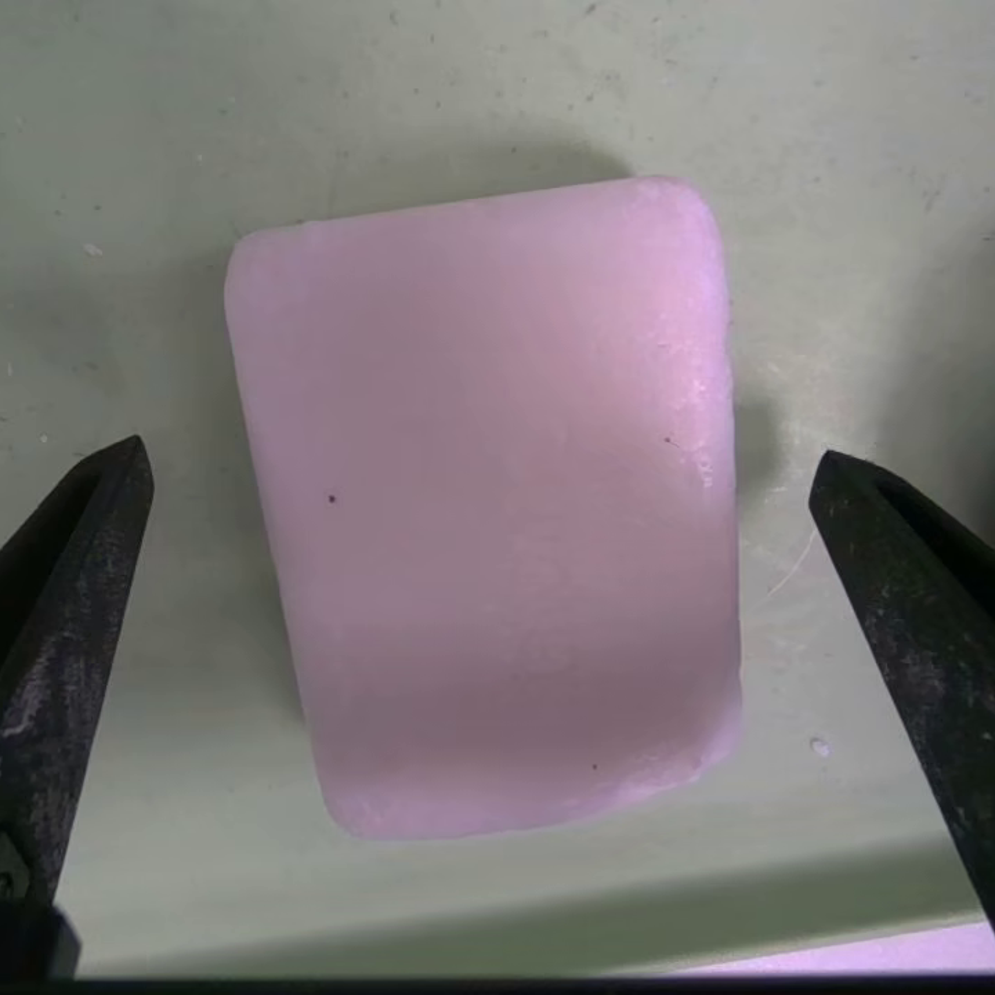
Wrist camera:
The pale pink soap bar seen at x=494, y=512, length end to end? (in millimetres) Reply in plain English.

Best guess, 82 millimetres.

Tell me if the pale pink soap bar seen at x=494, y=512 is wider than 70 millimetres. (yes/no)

No

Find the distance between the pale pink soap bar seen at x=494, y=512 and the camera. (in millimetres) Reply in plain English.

The pale pink soap bar seen at x=494, y=512 sits about 109 millimetres away.

